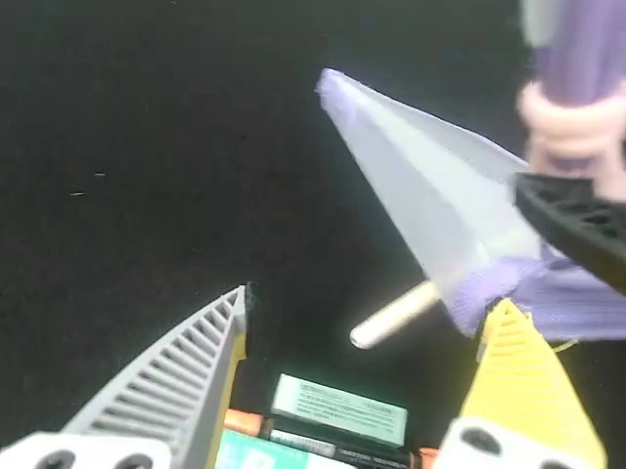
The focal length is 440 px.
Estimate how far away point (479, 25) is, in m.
0.47
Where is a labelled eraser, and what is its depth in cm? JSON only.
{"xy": [339, 408], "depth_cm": 21.7}
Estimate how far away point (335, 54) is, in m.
0.41
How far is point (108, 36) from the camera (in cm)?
39.9
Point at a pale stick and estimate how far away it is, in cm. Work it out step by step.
Pixel: (396, 317)
Edges: (387, 305), (402, 328)
Span in pixels = √((402 − 387)² + (328 − 305)²) = 27 px
Actual span ≈ 1.5 cm
Distance = focal length × actual span ÷ span in pixels = 440 × 1.5 ÷ 27 = 24.4 cm
